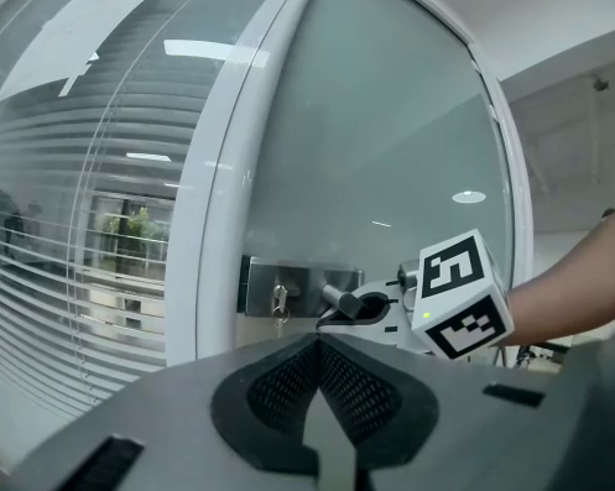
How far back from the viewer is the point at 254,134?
182 mm

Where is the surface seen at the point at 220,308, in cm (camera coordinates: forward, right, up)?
(17.3, -8.6, -6.3)

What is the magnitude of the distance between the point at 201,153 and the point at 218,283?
128 millimetres

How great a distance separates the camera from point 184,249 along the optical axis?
0.520 ft

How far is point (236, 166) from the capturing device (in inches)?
6.86

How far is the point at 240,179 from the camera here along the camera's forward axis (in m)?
0.178

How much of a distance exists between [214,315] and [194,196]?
0.387ft

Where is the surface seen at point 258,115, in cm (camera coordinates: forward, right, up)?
(18.1, -5.7, 14.6)

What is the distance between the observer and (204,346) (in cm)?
16.5

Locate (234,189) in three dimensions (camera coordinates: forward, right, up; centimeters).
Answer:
(17.5, -7.3, 5.5)

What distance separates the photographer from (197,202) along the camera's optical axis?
16.1 centimetres

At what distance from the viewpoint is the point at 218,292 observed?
0.171 meters

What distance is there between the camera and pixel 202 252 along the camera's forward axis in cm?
16.5

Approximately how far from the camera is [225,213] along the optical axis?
6.77 inches
